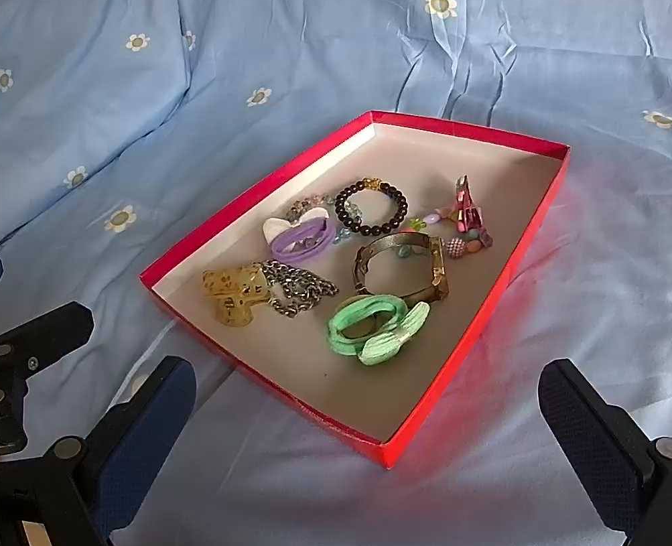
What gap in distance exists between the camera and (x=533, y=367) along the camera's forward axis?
18.1 cm

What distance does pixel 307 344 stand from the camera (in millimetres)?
233

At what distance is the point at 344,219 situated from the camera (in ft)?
0.991

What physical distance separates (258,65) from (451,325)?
609 mm

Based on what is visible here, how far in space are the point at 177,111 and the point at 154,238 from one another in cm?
44.3

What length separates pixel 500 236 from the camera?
262 millimetres

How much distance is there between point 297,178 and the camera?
1.159 ft

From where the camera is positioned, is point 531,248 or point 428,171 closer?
point 531,248

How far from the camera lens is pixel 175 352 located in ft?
0.820

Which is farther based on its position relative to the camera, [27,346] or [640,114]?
[640,114]

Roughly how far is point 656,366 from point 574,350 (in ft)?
0.155

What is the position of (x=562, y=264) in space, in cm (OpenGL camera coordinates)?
(14.0, 0.3, -22.9)

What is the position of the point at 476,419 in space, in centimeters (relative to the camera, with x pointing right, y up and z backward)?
(6.2, -6.7, -17.0)

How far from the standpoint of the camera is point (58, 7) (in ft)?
1.895

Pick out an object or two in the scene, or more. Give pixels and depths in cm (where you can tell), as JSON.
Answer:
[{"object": "black bead bracelet", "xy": [372, 208]}, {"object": "metal watch", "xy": [400, 266], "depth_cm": 26.3}, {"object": "purple band", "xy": [301, 238]}, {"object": "shallow red tray", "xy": [248, 193], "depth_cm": 32.1}, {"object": "green scrunchie", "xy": [375, 327]}]

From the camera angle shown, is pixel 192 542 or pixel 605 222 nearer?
pixel 192 542

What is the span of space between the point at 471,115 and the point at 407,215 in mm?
191

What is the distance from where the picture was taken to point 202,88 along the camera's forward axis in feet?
2.372
